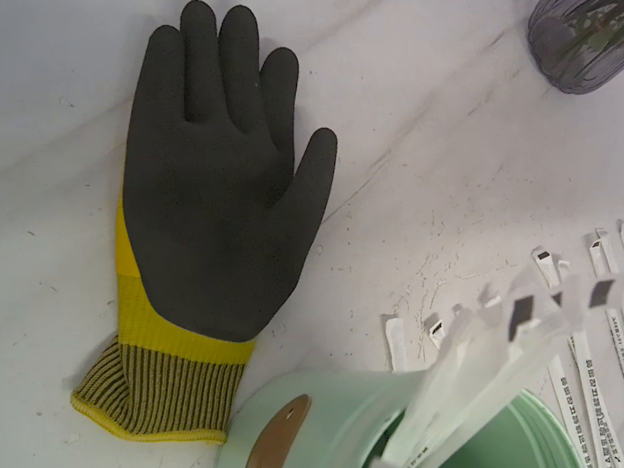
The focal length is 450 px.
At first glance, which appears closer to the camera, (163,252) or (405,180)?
(163,252)

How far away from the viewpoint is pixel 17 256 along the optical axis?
0.809 feet

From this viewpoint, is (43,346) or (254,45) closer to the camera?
(43,346)

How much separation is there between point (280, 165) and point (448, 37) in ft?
0.704

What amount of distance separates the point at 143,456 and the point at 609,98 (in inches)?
21.17

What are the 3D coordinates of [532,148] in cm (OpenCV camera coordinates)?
(20.9, -7.6, 40.1)

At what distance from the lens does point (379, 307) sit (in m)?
0.308

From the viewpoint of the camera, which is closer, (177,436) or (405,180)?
(177,436)

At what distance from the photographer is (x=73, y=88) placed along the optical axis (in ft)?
0.899

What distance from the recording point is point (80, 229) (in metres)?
0.258

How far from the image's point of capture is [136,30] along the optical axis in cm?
29.4

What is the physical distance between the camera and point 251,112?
0.286m

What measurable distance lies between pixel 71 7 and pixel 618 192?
0.489m

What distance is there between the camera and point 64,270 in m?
0.252

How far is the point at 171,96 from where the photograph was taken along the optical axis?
27.0 cm

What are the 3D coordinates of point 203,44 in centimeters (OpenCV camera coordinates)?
(-6.2, -10.5, 28.3)

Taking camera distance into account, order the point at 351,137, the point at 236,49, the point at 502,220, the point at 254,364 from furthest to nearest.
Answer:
the point at 502,220
the point at 351,137
the point at 236,49
the point at 254,364

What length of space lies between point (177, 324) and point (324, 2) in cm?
24.6

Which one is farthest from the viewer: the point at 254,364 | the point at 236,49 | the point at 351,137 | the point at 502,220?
the point at 502,220

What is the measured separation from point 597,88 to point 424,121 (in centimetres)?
21.7

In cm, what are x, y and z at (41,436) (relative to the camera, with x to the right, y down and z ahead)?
(-12.3, 8.9, 23.3)

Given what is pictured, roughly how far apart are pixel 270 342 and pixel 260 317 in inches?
0.94

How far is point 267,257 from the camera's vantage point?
267 millimetres
